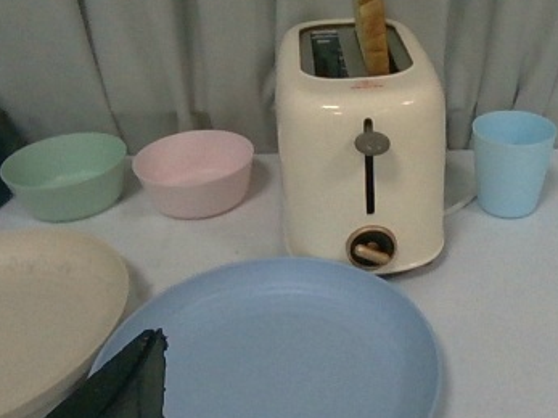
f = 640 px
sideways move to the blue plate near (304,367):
4.0 cm left
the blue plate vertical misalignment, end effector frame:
26.0 cm down
